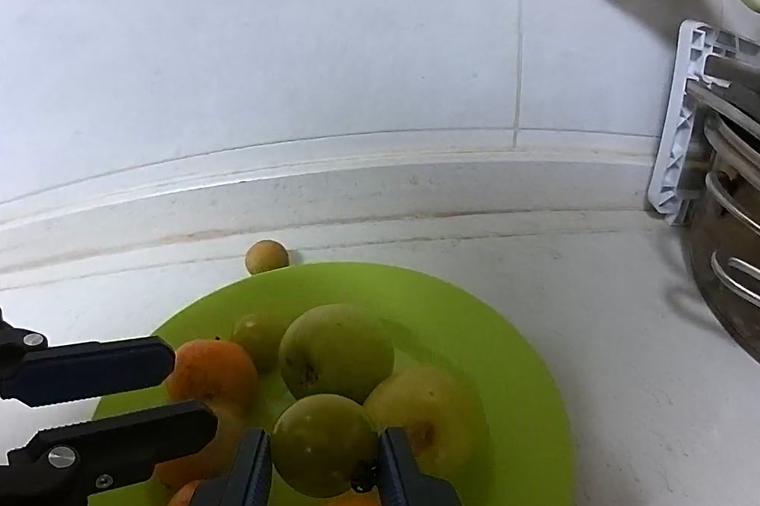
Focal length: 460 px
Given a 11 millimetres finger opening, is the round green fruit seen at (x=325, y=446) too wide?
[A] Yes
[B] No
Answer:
[A]
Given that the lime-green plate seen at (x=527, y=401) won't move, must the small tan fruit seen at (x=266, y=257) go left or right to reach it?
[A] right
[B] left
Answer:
[A]
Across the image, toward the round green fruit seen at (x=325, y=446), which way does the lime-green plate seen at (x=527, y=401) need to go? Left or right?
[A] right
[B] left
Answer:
[B]
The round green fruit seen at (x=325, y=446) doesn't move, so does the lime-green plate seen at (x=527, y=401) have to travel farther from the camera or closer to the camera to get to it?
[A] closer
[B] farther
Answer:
[A]
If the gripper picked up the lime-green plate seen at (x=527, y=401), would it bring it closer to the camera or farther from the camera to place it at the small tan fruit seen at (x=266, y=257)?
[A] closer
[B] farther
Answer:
[B]
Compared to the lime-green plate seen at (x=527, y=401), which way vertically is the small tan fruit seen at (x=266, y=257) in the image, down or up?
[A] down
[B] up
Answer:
[B]
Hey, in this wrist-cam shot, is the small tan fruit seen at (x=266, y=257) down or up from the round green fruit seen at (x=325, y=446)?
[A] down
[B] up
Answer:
[B]
